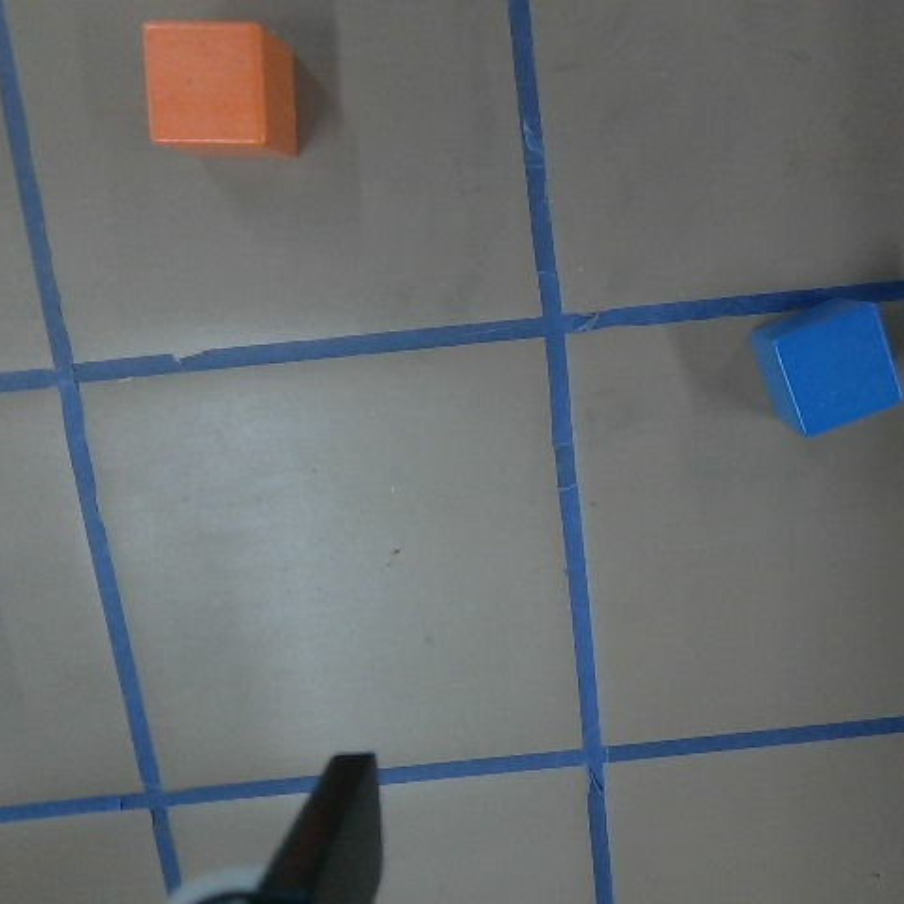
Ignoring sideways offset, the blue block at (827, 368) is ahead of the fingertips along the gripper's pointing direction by 24.2 cm.
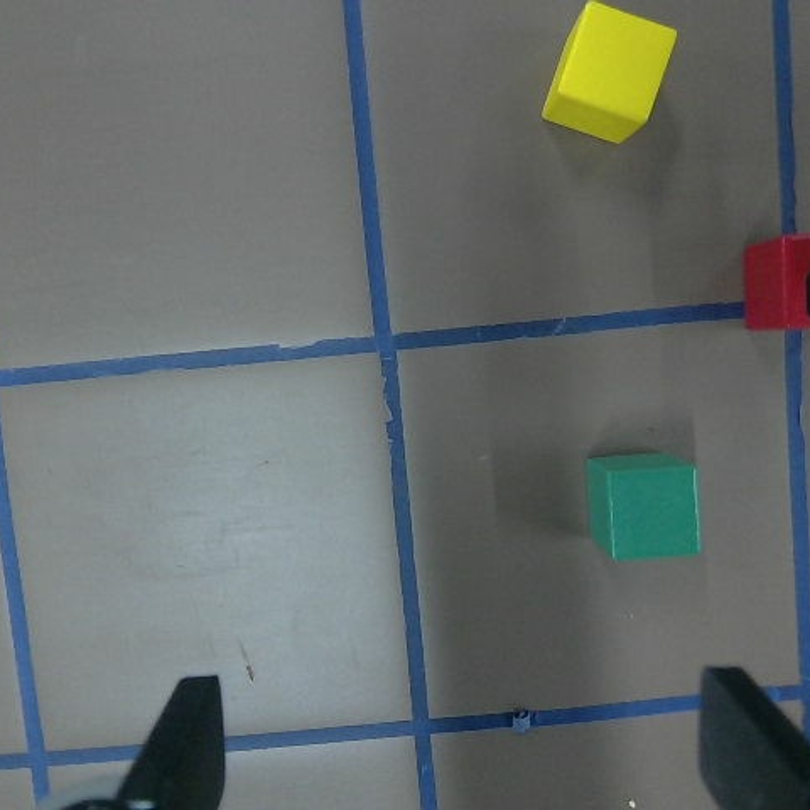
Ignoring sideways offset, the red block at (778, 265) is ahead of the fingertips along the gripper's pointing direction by 26.9 cm.
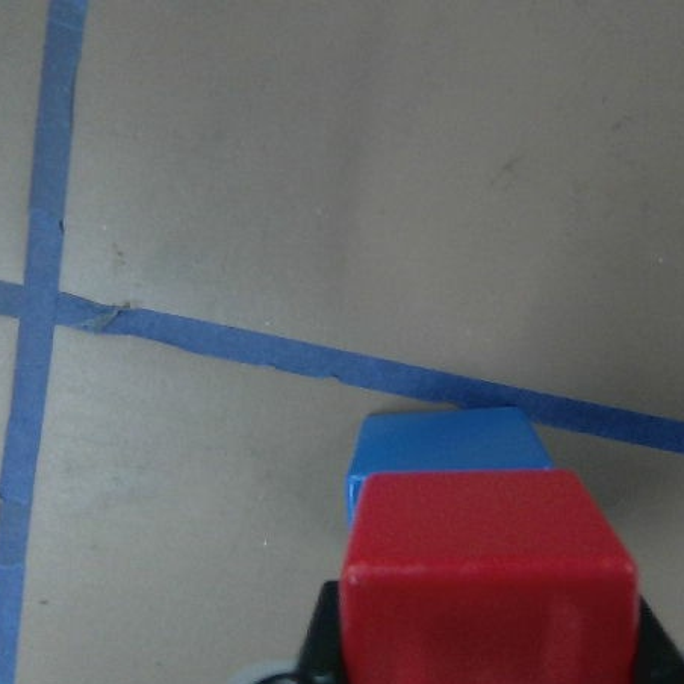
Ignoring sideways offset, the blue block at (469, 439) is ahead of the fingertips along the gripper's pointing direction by 2.8 cm.
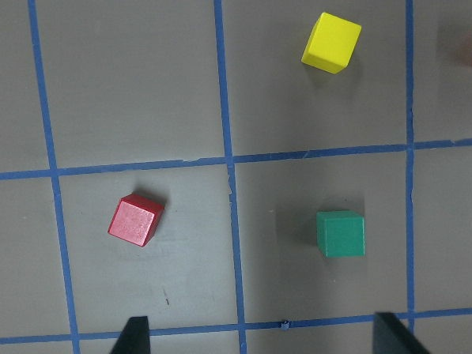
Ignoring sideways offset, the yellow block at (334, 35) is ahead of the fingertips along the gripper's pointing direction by 28.7 cm.
